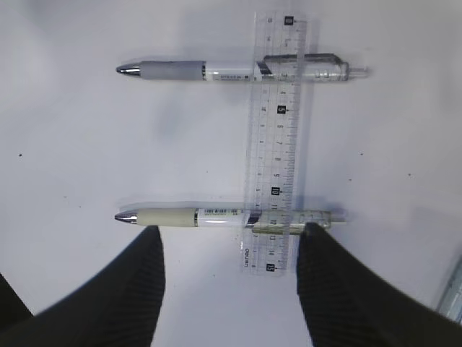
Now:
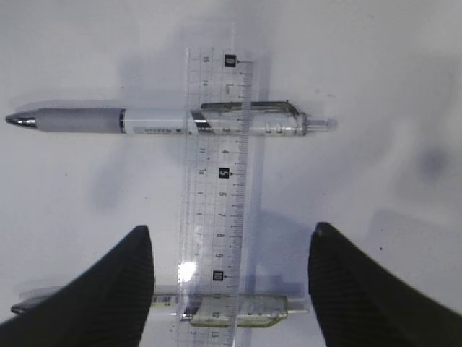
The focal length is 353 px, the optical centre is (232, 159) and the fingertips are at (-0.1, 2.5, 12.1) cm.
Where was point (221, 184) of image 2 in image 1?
[279, 118]
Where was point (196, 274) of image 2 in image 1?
[258, 189]
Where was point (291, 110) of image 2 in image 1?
[336, 60]
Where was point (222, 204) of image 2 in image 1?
[280, 134]
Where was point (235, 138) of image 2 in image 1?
[291, 82]
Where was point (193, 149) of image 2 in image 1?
[257, 91]
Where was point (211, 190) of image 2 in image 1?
[271, 123]
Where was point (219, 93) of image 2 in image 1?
[279, 47]
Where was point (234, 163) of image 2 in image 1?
[289, 101]
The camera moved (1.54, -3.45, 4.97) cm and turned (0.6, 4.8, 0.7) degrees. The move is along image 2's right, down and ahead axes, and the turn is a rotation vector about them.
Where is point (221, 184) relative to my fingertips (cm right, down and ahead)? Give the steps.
In image 1: (279, 118)
Lens distortion: small
Without the rotation = (279, 118) rotated by (-0.6, -4.8, -0.7) degrees = (249, 122)
Shift in y = 122 − 184 = -62 px
Pixels from centre = 122 − 159 = -37 px
Depth = (focal length × move down − pixels from centre × move ahead) ÷ shift = (353 × (-3.45) − (-37) × 4.97) ÷ (-62) = (-1217.85 − (-183.89)) ÷ (-62) = -1033.96 ÷ (-62) = 16.7 cm
Right of the camera = (x − centre x) × depth ÷ focal length = (221 − 232) × 16.7 ÷ 353 = -0.5 cm
Down from the camera = (y − centre y) × depth ÷ focal length = (184 − 159) × 16.7 ÷ 353 = 1.2 cm
Offset = (right, down, depth) − fingertips = (-0.5, 1.2, 16.7) − (-0.1, 2.5, 12.1) = (-0.4, -1.3, 4.6) cm
If I closed now, would that point be between the fingertips? no
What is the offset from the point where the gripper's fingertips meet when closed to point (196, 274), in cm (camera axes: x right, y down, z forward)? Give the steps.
In image 1: (258, 189)
Lens distortion: small
Without the rotation = (258, 189) rotated by (-0.6, -4.8, -0.7) degrees = (229, 193)
Shift in y = 193 − 274 = -81 px
Pixels from centre = 193 − 159 = 34 px
Depth = (focal length × move down − pixels from centre × move ahead) ÷ shift = (353 × (-3.45) − 34 × 4.97) ÷ (-81) = (-1217.85 − 168.98) ÷ (-81) = -1386.83 ÷ (-81) = 17.1 cm
Right of the camera = (x − centre x) × depth ÷ focal length = (196 − 232) × 17.1 ÷ 353 = -1.7 cm
Down from the camera = (y − centre y) × depth ÷ focal length = (274 − 159) × 17.1 ÷ 353 = 5.6 cm
Offset = (right, down, depth) − fingertips = (-1.7, 5.6, 17.1) − (-0.1, 2.5, 12.1) = (-1.6, 3.1, 5.0) cm
If I closed now, would that point be between the fingertips? no
